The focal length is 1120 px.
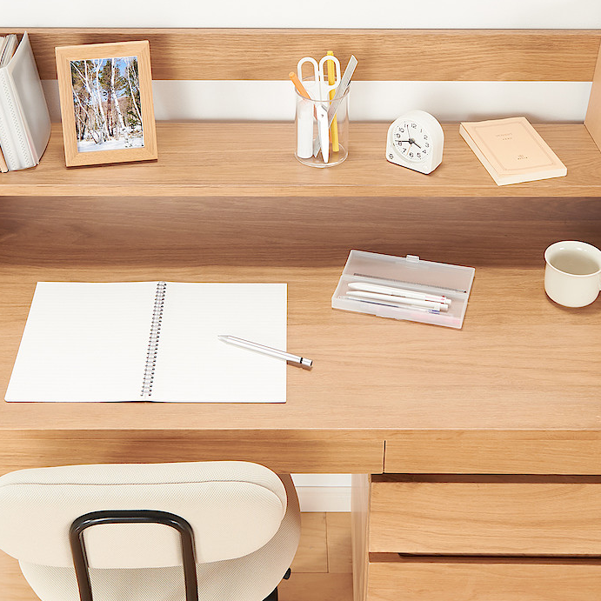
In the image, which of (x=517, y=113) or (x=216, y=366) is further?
(x=517, y=113)

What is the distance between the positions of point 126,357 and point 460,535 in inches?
22.5

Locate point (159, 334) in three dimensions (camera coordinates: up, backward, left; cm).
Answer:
(-5, -172, 22)

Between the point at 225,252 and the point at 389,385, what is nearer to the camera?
the point at 389,385

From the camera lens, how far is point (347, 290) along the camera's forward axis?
1.81m

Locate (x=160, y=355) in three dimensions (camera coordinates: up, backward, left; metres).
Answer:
(-0.08, -1.68, 0.21)

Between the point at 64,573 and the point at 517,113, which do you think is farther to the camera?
the point at 517,113

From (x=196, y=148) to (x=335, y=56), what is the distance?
0.28 meters

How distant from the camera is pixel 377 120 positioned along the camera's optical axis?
1.99 m

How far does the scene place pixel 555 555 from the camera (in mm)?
1719

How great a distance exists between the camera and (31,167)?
1820 mm

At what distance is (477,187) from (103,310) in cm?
62

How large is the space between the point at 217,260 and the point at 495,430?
602 mm

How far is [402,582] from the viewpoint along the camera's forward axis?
1701 millimetres

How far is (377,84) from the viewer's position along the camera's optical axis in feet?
6.41

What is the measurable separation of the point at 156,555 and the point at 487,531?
1.70 ft

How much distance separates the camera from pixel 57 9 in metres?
1.89

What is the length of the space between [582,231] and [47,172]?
3.00 ft

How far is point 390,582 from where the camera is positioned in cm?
170

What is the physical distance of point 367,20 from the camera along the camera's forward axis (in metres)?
1.90

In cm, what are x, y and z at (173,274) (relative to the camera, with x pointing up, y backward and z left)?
(4, -186, 21)
